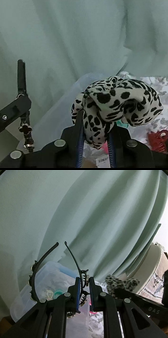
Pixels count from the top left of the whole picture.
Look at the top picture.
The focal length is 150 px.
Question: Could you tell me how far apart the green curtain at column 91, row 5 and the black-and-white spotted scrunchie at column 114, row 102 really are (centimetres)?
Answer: Approx. 38.9 centimeters

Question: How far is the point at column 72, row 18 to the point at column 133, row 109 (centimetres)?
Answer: Approx. 40.8 centimeters

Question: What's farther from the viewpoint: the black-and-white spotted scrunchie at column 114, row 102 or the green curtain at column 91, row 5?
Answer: The green curtain

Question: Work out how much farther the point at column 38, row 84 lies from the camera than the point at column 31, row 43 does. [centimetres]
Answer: Approx. 5.9 centimeters

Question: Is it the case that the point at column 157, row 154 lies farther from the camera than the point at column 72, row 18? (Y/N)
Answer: N

